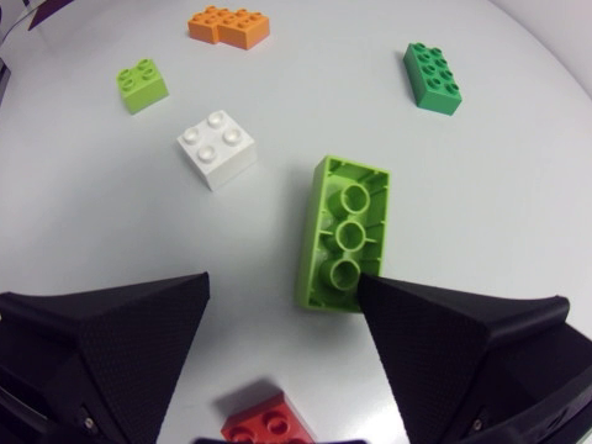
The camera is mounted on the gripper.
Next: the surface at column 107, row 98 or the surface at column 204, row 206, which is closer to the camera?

The surface at column 204, row 206

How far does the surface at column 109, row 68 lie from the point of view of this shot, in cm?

About 19 cm

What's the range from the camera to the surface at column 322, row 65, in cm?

About 19 cm

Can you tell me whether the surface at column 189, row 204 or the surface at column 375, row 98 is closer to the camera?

The surface at column 189, row 204

